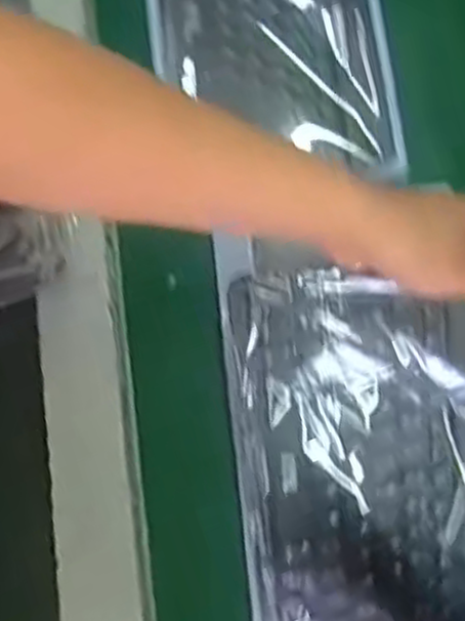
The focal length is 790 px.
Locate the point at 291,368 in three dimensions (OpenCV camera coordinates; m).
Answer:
(0.033, 0.031, 0.438)

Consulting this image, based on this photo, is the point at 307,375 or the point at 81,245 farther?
the point at 81,245

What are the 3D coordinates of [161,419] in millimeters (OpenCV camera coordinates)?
(-55, 84, 637)

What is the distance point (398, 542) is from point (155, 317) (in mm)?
261

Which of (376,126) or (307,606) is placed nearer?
(307,606)

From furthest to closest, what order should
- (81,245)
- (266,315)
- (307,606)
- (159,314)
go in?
(159,314) → (81,245) → (307,606) → (266,315)

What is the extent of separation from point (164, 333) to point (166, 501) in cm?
12.8

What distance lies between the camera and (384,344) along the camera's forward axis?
1.423 feet

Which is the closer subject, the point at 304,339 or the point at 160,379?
the point at 304,339

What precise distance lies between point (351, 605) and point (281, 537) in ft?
0.193

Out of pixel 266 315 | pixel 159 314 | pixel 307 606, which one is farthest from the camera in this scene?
pixel 159 314

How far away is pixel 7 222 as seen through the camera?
18.42 inches

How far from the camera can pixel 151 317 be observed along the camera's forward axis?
63.0 cm

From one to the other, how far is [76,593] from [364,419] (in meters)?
0.223

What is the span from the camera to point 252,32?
55.5cm

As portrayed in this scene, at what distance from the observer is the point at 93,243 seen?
0.528 meters

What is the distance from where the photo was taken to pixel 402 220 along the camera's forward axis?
15.36 inches

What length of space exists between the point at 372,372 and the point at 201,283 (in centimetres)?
22.0

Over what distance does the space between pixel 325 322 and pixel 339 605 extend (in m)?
0.172

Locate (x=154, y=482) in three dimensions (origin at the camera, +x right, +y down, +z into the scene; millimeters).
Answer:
(-59, 131, 630)

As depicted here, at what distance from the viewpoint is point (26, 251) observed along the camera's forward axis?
0.466 meters

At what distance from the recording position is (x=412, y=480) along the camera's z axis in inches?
18.05

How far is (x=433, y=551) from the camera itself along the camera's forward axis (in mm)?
467
